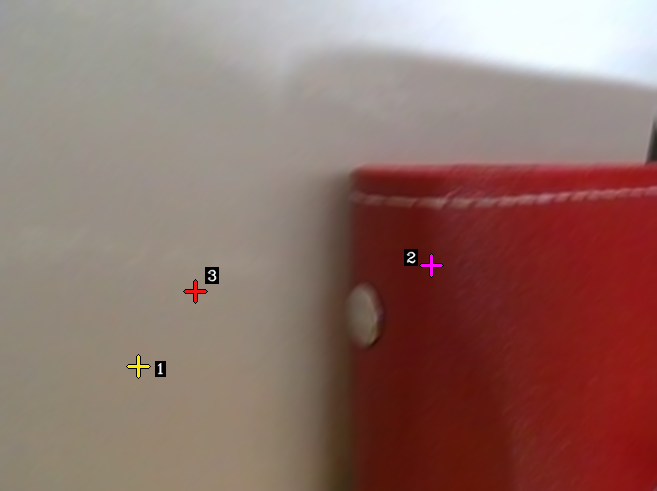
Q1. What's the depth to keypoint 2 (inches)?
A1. ~3.0 inches

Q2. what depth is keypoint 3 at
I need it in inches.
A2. ~3.0 inches

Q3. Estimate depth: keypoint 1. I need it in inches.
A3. ~2.9 inches

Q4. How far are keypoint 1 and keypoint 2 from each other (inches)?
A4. ~1.2 inches

